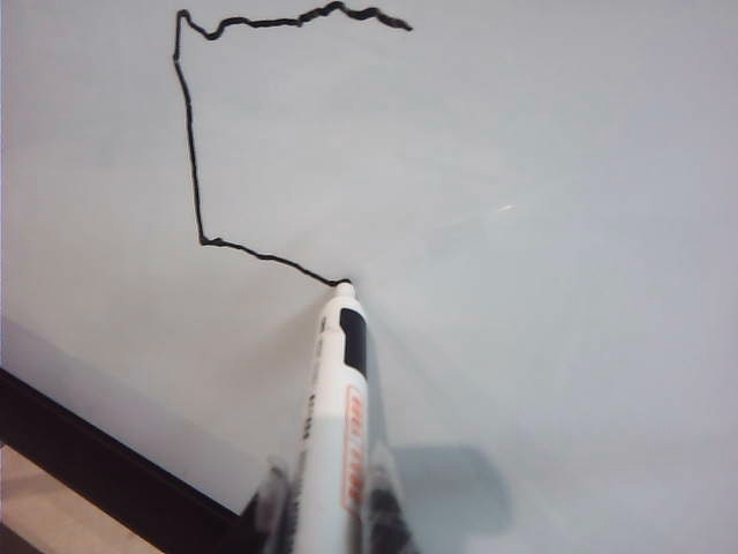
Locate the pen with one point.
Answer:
(338,404)

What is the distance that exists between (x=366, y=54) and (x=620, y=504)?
156mm

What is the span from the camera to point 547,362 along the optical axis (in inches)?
6.14

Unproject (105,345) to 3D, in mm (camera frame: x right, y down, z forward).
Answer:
(-147, 38, 287)

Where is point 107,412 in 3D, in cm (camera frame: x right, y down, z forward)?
(-16.4, 8.4, 32.4)

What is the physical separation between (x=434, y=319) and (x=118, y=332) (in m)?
0.185

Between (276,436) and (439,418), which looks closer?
(439,418)

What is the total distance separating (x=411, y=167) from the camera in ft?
0.494

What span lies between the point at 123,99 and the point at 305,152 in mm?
81

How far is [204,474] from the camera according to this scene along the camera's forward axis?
299 millimetres

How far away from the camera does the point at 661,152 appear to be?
11.8 cm

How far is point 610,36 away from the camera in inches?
4.45

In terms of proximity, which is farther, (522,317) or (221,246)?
(221,246)

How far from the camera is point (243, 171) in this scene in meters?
0.183

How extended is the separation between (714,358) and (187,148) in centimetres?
17.7

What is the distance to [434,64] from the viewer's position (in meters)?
0.134

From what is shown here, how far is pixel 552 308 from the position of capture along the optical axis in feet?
0.484

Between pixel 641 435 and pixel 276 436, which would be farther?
pixel 276 436
